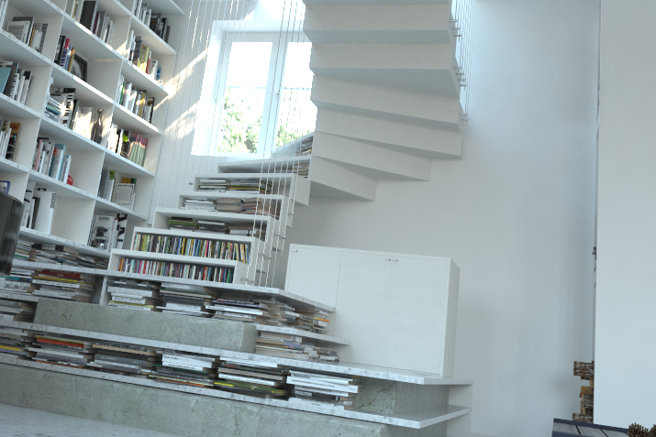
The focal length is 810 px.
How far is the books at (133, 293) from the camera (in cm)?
423.9
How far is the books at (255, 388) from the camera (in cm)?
339.7
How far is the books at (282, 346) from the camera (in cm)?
395.2
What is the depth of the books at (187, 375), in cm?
350.2
